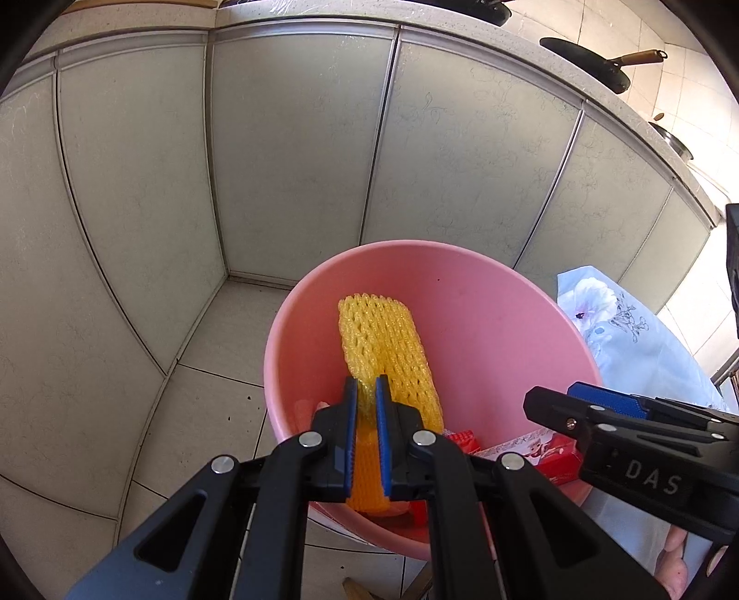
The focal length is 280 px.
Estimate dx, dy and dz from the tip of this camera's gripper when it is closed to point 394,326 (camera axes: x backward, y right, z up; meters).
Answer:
(-0.025, 0.015, 0.028)

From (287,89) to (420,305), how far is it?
0.489m

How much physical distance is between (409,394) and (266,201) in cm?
60.3

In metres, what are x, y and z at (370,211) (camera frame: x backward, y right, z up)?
(-0.597, 0.007, 0.224)

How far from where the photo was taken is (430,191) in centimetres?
54.7

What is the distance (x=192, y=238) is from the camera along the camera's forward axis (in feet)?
1.797

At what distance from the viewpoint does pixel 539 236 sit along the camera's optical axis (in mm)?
579

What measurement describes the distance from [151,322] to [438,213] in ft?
2.120

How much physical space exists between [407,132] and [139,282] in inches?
22.48

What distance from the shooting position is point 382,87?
0.397 meters

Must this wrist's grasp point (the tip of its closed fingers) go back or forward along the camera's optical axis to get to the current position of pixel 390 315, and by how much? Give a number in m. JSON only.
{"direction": "forward", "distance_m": 0.029}

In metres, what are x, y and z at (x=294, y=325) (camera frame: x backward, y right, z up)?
(-0.157, -0.041, -0.007)

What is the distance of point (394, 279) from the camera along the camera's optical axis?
23.4 centimetres

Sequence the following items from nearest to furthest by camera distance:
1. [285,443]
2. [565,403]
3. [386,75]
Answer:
[285,443] < [565,403] < [386,75]

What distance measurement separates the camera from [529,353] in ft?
0.714

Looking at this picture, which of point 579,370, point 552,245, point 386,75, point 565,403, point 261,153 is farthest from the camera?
point 552,245

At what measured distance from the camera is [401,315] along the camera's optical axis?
0.163 metres

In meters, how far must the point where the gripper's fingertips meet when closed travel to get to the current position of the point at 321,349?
0.076

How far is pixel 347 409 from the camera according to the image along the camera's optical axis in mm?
93

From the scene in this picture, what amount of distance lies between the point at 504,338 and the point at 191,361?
0.680 meters

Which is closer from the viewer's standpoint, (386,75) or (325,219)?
(386,75)

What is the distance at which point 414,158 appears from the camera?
0.499m

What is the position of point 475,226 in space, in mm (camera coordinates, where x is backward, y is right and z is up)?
(-594, 243, 196)

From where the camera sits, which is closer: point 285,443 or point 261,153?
point 285,443

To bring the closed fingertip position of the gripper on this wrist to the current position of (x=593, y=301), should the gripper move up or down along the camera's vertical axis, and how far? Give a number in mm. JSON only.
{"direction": "up", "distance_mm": 48}

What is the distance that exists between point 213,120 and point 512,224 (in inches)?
27.91

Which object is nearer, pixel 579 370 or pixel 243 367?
pixel 579 370
